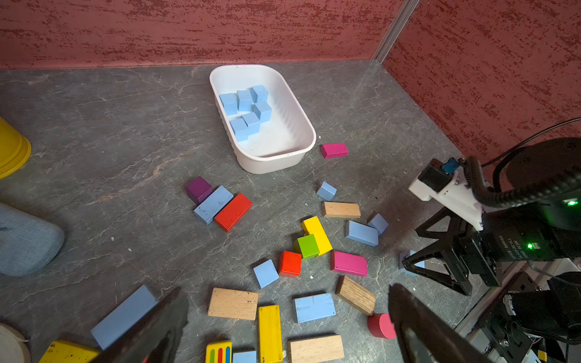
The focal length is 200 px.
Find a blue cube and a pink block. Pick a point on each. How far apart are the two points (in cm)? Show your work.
Blue cube: pixel (228, 99), depth ~ 44.0 cm
Pink block: pixel (346, 262), depth ~ 34.3 cm
Offset in the image plane ~ 37.0 cm
Depth offset = 44.0 - 34.3 = 9.7 cm
Distance = sqrt(offset in the image plane**2 + depth offset**2) = sqrt(37.0**2 + 9.7**2) = 38.3 cm
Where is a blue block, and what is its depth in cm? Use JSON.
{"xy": [138, 304], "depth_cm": 24.9}
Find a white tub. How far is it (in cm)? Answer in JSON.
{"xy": [273, 149], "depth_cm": 44.4}
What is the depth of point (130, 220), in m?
0.306
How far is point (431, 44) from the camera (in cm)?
67.0
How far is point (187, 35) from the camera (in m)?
0.475
